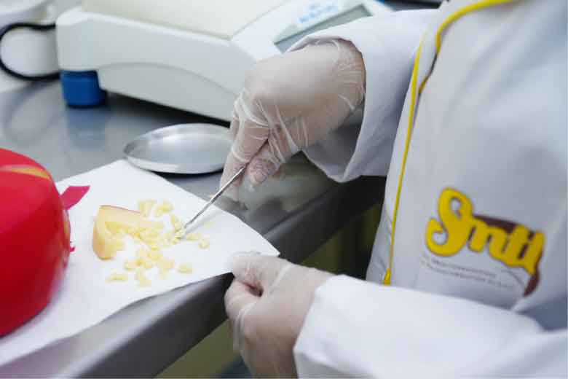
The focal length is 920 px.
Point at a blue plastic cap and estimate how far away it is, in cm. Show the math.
Location: (81, 88)
Edge pixels: (61, 78), (104, 100)
Size in the image = sqrt((104 - 61)^2 + (100 - 78)^2) = 48 px
True size: about 5.0 cm
Depth = focal length * true size / size in the image = 920 * 5.0 / 48 = 95.8 cm
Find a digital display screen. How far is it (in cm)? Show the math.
Location: (324, 25)
Edge pixels: (276, 46), (365, 9)
Size in the image = sqrt((365 - 276)^2 + (46 - 9)^2) = 96 px
True size: about 9.5 cm
Depth = focal length * true size / size in the image = 920 * 9.5 / 96 = 91.0 cm
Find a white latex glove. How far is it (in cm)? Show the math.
Location: (292, 107)
Edge pixels: (221, 180), (355, 47)
Size in the image = sqrt((355 - 221)^2 + (180 - 47)^2) = 189 px
True size: about 15.8 cm
Depth = focal length * true size / size in the image = 920 * 15.8 / 189 = 76.9 cm
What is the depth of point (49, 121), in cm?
92.4
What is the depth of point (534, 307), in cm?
64.2
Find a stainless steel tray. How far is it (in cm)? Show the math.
Location: (181, 149)
Edge pixels: (124, 153), (230, 145)
Size in the image = sqrt((230 - 124)^2 + (153 - 145)^2) = 106 px
True size: about 9.8 cm
Depth = focal length * true size / size in the image = 920 * 9.8 / 106 = 85.1 cm
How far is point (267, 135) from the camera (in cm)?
77.7
